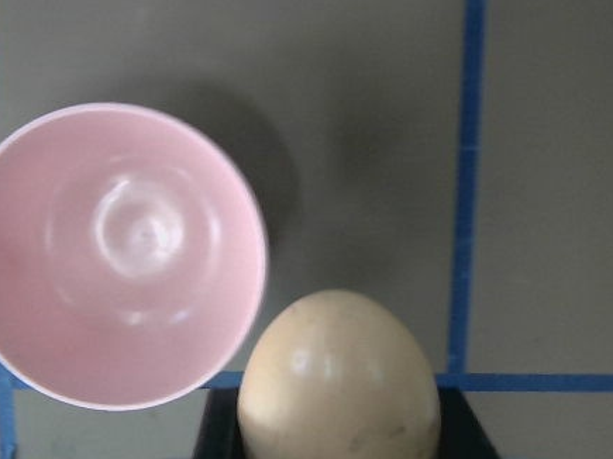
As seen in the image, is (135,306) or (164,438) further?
(164,438)

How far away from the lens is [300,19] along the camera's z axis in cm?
29.8

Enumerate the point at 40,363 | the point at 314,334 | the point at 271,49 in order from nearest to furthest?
the point at 314,334 → the point at 40,363 → the point at 271,49

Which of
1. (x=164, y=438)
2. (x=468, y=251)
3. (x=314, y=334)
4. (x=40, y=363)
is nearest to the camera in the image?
(x=314, y=334)

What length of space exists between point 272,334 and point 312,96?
186mm

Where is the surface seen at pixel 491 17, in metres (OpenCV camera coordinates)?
(0.085, -0.098, 0.297)

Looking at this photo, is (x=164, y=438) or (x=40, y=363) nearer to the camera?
(x=40, y=363)

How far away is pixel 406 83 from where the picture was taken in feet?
1.000

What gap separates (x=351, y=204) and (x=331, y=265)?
32mm

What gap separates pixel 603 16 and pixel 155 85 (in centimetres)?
21.0

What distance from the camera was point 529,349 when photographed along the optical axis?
33.5cm

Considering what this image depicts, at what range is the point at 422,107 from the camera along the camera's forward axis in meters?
0.307

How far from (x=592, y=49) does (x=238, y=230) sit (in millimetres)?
184

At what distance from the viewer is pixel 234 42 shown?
301 millimetres

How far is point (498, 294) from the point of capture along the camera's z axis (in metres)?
0.328

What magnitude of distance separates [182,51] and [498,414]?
0.791ft

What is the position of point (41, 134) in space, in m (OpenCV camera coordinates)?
(-0.106, -0.038, 0.257)

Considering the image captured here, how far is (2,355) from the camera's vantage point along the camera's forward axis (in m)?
0.270

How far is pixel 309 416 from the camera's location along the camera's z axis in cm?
12.9

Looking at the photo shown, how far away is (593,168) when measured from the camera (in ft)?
1.028

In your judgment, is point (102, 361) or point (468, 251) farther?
point (468, 251)

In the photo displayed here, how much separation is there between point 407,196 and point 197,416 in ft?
0.518

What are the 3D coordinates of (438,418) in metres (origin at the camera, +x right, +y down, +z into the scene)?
(0.028, 0.040, 0.142)
